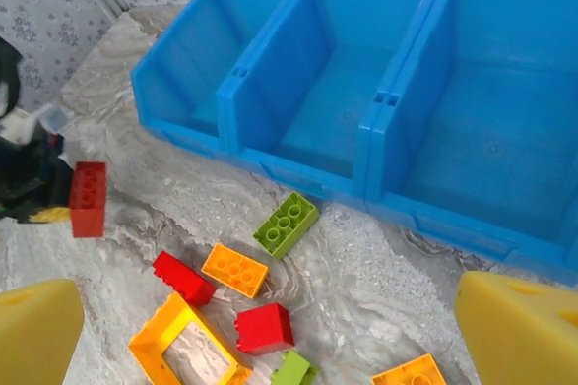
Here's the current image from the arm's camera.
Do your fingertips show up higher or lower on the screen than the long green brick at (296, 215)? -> In the picture, the fingertips appear lower than the long green brick at (296, 215).
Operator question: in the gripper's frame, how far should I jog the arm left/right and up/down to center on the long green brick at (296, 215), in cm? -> Go 3.3 cm right and 15.6 cm down.
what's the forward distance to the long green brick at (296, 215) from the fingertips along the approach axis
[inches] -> 10.1 in from the fingertips.
